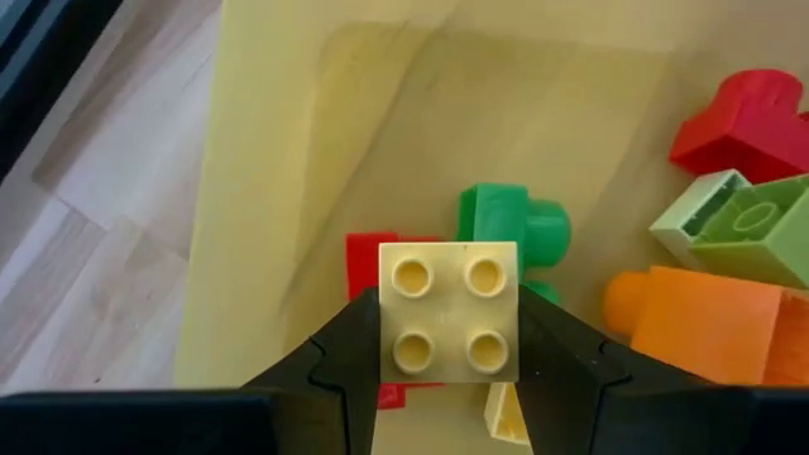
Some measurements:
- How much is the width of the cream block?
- Something like 3.1cm.
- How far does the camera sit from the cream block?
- The cream block sits about 9.1cm away.
